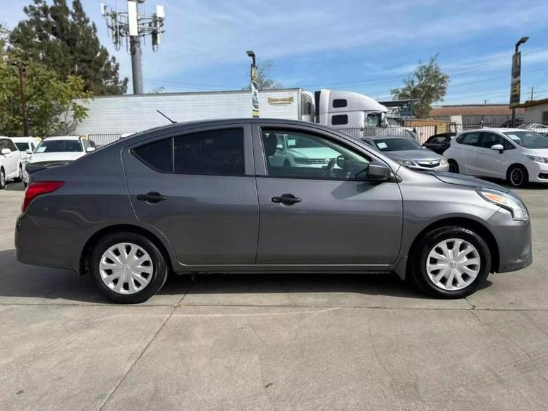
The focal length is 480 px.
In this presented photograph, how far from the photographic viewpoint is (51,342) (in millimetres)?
3595

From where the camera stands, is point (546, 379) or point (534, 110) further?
point (534, 110)

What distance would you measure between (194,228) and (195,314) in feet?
2.41

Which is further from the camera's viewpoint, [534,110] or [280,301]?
[534,110]

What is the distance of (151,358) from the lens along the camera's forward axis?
11.0 ft

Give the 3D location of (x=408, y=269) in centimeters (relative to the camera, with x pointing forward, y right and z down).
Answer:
(444, 124, 59)

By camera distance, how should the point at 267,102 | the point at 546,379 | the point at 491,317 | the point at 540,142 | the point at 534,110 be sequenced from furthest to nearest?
the point at 534,110, the point at 267,102, the point at 540,142, the point at 491,317, the point at 546,379

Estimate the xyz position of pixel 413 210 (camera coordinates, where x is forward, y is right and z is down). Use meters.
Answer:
(4.21, 1.22, 0.04)

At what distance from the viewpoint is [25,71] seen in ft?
91.9

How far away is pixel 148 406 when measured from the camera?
2.77 metres

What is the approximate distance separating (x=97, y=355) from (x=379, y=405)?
6.44 ft

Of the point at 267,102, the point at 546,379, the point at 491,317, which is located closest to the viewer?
the point at 546,379

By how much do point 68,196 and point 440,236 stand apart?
3306mm

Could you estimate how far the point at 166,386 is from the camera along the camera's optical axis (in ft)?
9.76

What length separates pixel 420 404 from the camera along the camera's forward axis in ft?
9.08

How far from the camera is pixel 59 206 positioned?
423cm

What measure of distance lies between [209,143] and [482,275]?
2738 mm

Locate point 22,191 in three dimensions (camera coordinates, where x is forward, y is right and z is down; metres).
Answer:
(13.91, -7.32, -0.41)

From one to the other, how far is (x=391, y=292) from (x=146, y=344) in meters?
2.31

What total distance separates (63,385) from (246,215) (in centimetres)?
191

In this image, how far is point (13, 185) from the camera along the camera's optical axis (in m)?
15.8

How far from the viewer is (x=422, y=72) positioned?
55.4 m
